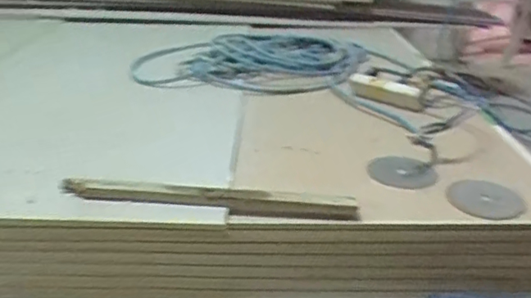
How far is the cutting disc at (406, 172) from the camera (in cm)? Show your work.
Endpoints: (366, 168), (437, 177)
True size ≈ 10.1 cm
Apparent size = √((437 - 366)² + (177 - 168)²) = 72 px
Focal length ≈ 540 px
Depth = focal length × true size / apparent size = 540 × 10.1 / 72 = 75.8 cm
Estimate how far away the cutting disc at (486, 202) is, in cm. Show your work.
Endpoints: (446, 191), (526, 208)
True size ≈ 10.4 cm
Apparent size = √((526 - 446)² + (208 - 191)²) = 82 px
Depth = focal length × true size / apparent size = 540 × 10.4 / 82 = 68.5 cm
